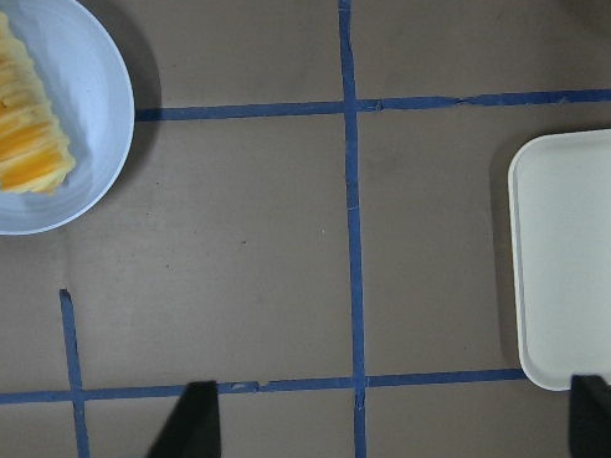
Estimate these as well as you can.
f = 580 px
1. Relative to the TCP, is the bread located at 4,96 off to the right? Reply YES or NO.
NO
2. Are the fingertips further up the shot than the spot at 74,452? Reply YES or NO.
YES
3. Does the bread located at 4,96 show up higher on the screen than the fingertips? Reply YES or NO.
YES
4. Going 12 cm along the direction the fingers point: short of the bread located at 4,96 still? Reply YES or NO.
YES
